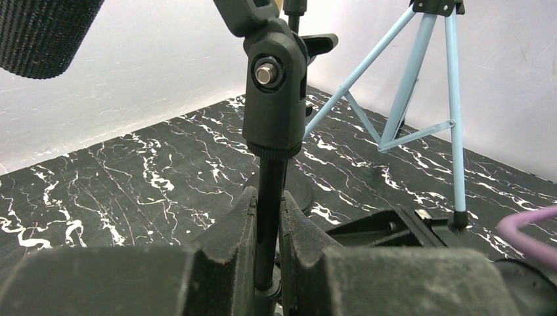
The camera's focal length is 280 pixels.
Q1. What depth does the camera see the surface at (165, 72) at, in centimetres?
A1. Depth: 59.4 cm.

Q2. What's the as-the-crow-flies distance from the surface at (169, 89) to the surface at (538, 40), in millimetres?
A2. roughly 719 mm

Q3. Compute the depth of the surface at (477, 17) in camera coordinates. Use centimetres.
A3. About 55.6 cm.

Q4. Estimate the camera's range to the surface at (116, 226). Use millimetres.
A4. Roughly 377 mm.

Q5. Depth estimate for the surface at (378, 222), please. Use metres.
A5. About 0.179 m from the camera.

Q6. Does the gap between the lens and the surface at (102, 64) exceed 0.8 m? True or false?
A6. False

